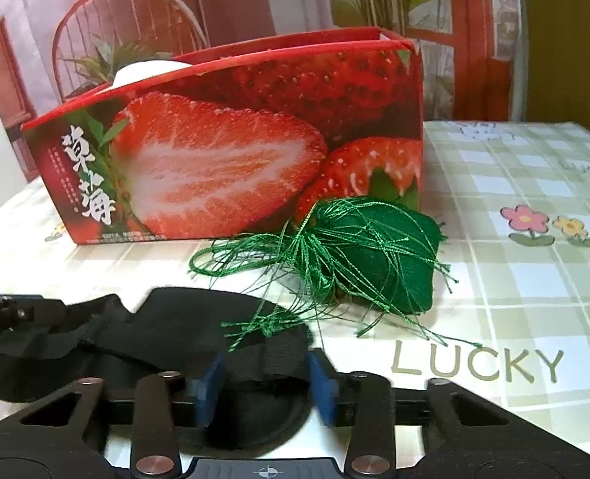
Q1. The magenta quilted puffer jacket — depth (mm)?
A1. not in this picture

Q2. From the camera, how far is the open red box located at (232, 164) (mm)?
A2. approximately 237mm

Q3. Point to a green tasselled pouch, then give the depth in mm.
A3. (383, 257), 171mm

